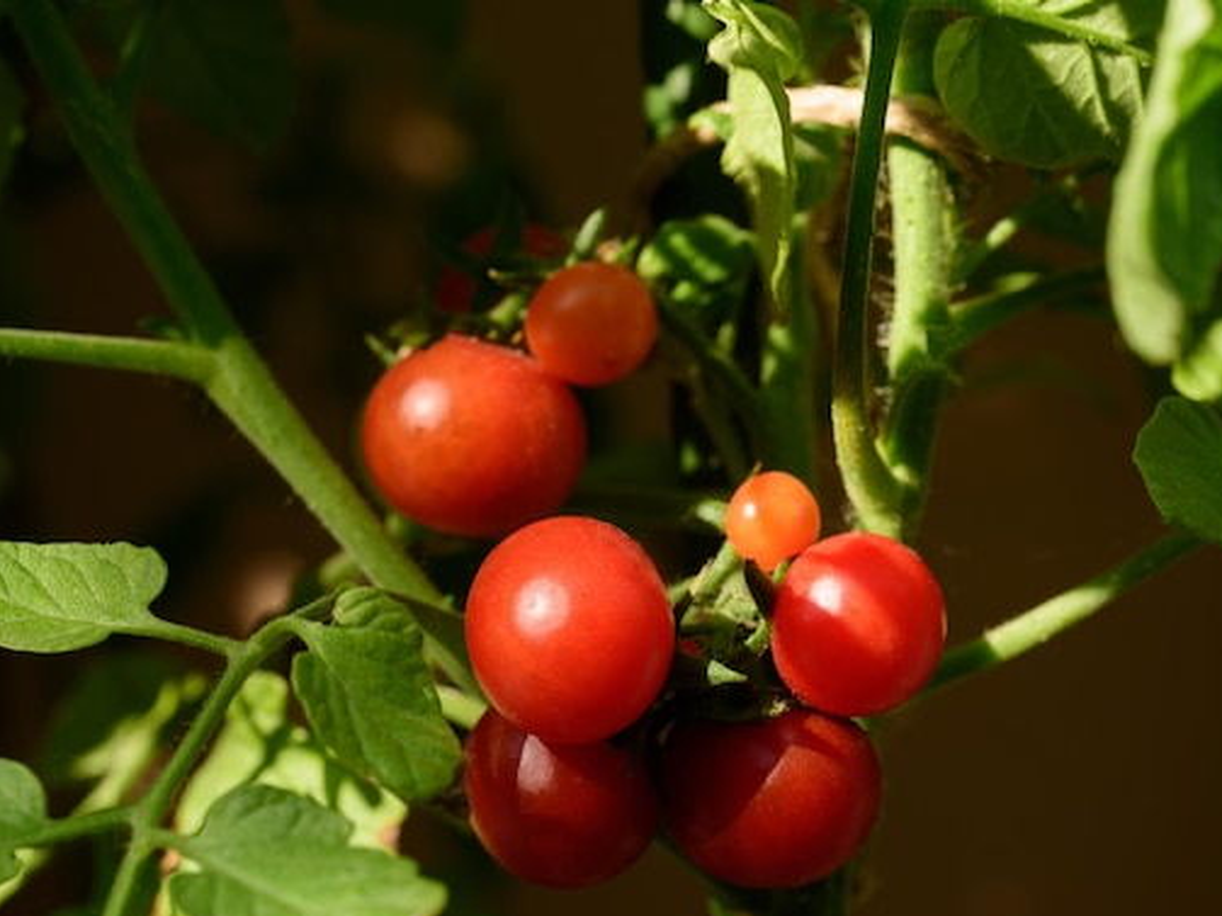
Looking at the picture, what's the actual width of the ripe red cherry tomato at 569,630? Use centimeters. 2.5 centimeters
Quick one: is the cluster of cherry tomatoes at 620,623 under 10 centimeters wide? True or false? true
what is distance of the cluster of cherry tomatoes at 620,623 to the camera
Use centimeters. 32.6 centimeters
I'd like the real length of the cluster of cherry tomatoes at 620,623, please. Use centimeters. 8.4 centimeters
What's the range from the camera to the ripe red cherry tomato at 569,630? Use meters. 0.324 meters
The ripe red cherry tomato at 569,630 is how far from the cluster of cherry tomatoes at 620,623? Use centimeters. 0.7 centimeters
